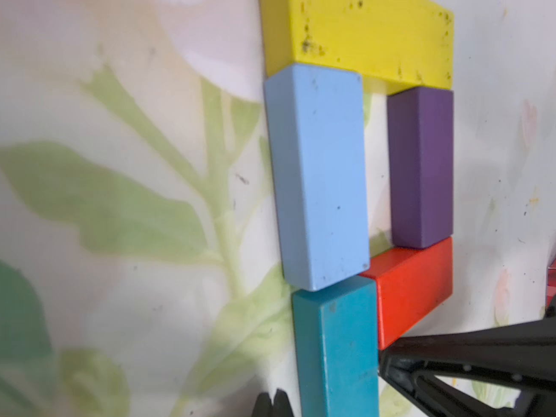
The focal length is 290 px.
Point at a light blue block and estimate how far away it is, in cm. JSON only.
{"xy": [314, 98], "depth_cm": 8.3}
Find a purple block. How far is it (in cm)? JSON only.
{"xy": [419, 109], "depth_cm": 11.4}
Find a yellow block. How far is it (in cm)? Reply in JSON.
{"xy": [387, 39], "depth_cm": 9.8}
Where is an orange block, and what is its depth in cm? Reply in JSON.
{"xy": [410, 274], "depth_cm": 12.2}
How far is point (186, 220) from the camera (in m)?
0.08
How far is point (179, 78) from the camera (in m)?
0.07
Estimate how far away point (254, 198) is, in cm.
9.1
